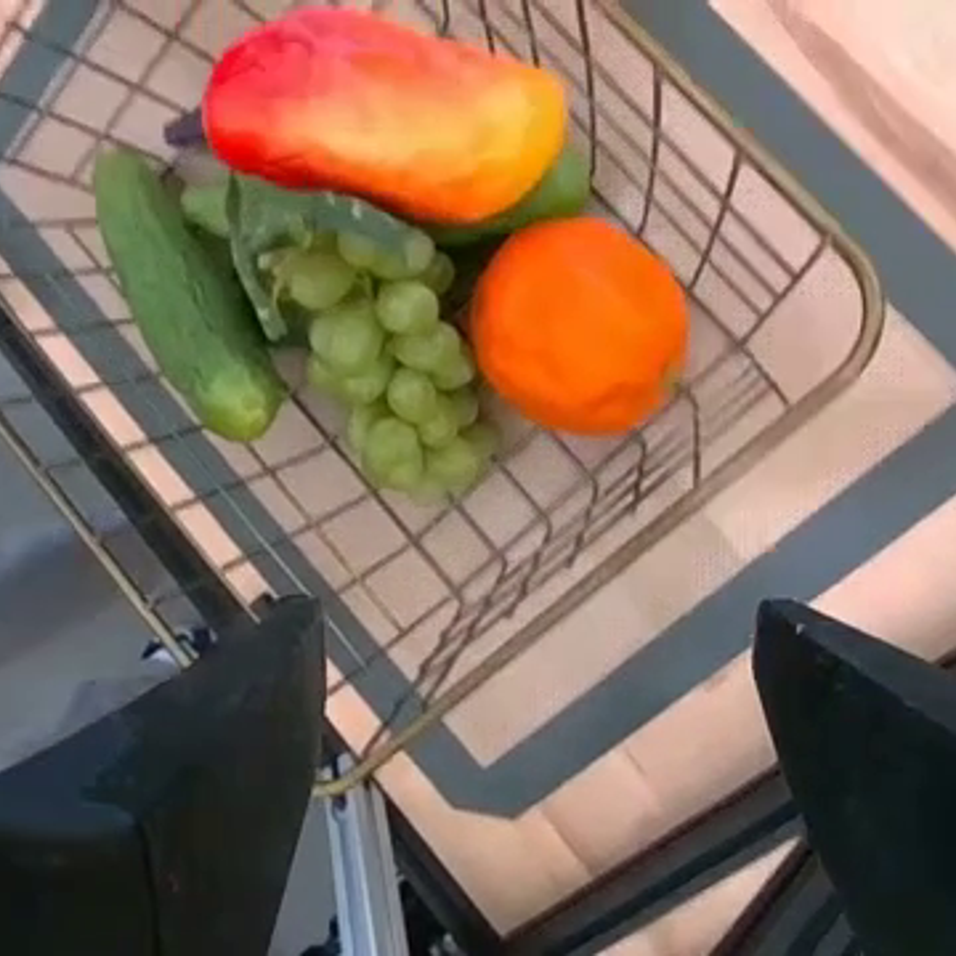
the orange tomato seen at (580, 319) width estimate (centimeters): 7
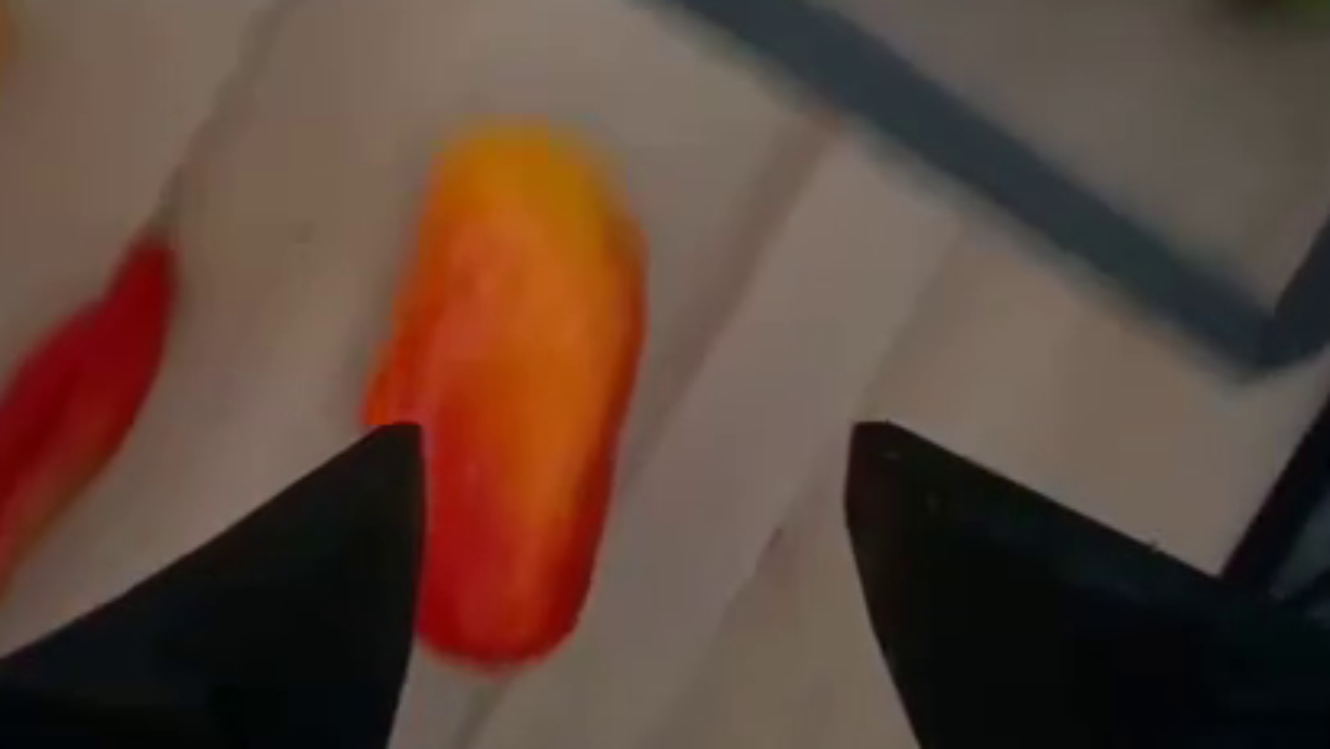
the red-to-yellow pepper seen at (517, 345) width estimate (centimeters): 5
